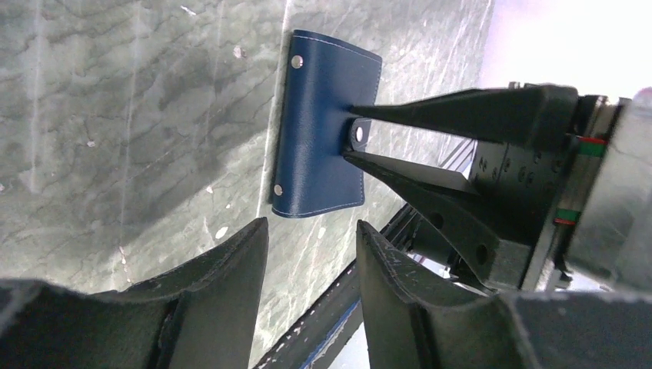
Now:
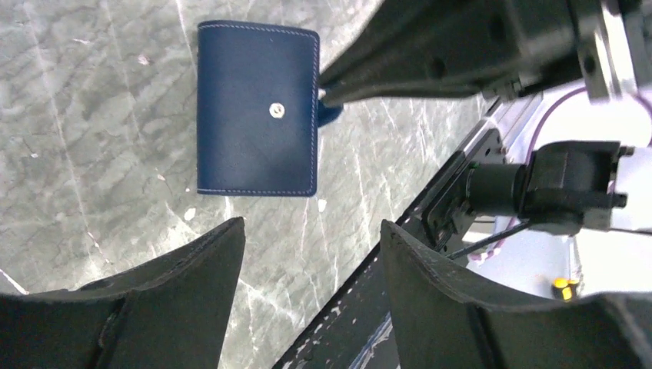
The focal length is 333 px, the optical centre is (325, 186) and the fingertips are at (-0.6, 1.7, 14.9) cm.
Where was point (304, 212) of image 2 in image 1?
[307, 238]
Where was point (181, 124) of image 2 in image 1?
[246, 133]
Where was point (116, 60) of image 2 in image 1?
[213, 44]
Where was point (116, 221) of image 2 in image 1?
[152, 234]
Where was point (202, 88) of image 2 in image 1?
[288, 106]
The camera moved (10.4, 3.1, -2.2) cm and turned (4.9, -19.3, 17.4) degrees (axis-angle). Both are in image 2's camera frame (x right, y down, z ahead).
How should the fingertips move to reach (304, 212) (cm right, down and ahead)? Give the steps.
In image 1: (307, 238)
Lens distortion: small
Corrected for the turn = (307, 238) rotated by (-4.9, 19.3, -17.4) degrees = (443, 256)
Shift in x = 443 − 304 = 139 px
Pixels from centre = 443 − 325 = 118 px
Depth = (focal length × move right − pixels from centre × move ahead) ÷ shift = (333 × 10.4 − 118 × (-2.2)) ÷ 139 = (3463.2 − (-259.6)) ÷ 139 = 3722.8 ÷ 139 = 26.8 cm
Right of the camera = (x − centre x) × depth ÷ focal length = (304 − 325) × 26.8 ÷ 333 = -1.7 cm
Down from the camera = (y − centre y) × depth ÷ focal length = (212 − 186) × 26.8 ÷ 333 = 2.1 cm
Offset = (right, down, depth) − fingertips = (-1.7, 2.1, 26.8) − (-0.6, 1.7, 14.9) = (-1.1, 0.4, 11.9) cm
Between the fingers? no
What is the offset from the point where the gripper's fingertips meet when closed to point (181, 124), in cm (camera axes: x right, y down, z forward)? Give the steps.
In image 1: (246, 133)
Lens distortion: small
Corrected for the turn = (246, 133) rotated by (-4.9, 19.3, -17.4) degrees = (351, 171)
Shift in x = 351 − 181 = 170 px
Pixels from centre = 351 − 325 = 26 px
Depth = (focal length × move right − pixels from centre × move ahead) ÷ shift = (333 × 10.4 − 26 × (-2.2)) ÷ 170 = (3463.2 − (-57.2)) ÷ 170 = 3520.4 ÷ 170 = 20.7 cm
Right of the camera = (x − centre x) × depth ÷ focal length = (181 − 325) × 20.7 ÷ 333 = -9.0 cm
Down from the camera = (y − centre y) × depth ÷ focal length = (124 − 186) × 20.7 ÷ 333 = -3.9 cm
Offset = (right, down, depth) − fingertips = (-9.0, -3.9, 20.7) − (-0.6, 1.7, 14.9) = (-8.4, -5.6, 5.8) cm
Between the fingers? no
